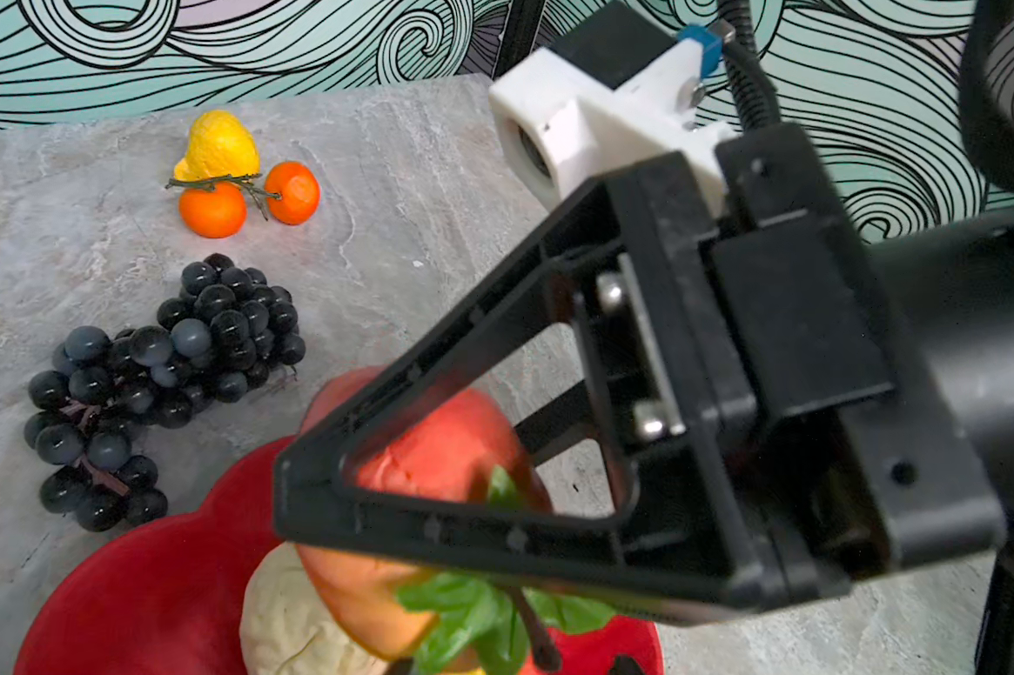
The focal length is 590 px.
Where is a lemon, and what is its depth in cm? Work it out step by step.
Position in the image: (218, 138)
Opposite edges: (211, 111), (217, 177)
Size in the image = √((217 − 211)² + (177 − 111)²) = 66 px
Actual size ≈ 4.6 cm
Distance from the camera = focal length × actual size ÷ size in the image = 590 × 4.6 ÷ 66 = 41.1 cm
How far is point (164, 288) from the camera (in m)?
0.386
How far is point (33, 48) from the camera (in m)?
0.450
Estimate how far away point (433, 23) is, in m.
0.698
